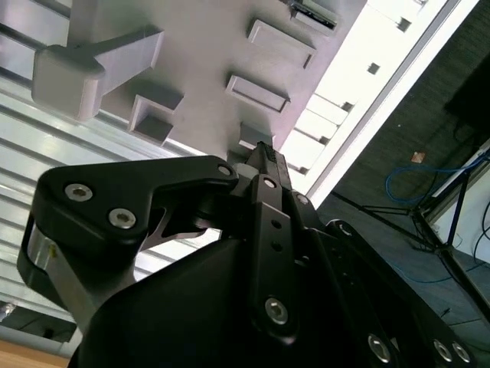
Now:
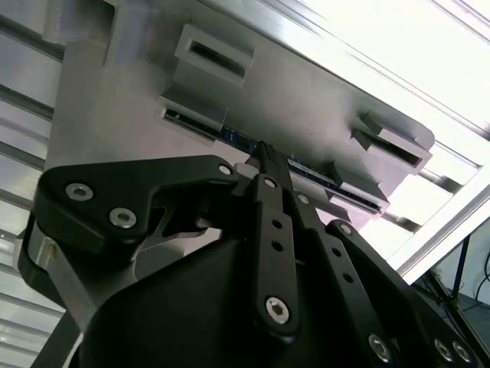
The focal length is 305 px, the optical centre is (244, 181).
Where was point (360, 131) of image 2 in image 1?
out of view
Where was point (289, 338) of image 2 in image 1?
on the gripper
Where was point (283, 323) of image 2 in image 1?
on the gripper
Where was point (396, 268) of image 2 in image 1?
[360, 115]
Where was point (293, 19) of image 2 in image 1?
out of view
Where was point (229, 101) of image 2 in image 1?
out of view
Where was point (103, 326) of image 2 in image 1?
on the gripper
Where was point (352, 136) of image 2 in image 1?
out of view
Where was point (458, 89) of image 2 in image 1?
out of view
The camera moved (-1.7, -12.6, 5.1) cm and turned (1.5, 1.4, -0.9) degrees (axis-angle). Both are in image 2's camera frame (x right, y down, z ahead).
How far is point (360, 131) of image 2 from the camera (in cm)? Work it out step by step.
Match in image 1: out of view, so can't triangulate
Estimated depth: about 18.1 cm
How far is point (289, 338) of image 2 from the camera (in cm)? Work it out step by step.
Match in image 1: it moves with the camera, so can't triangulate
Estimated depth: about 6.1 cm
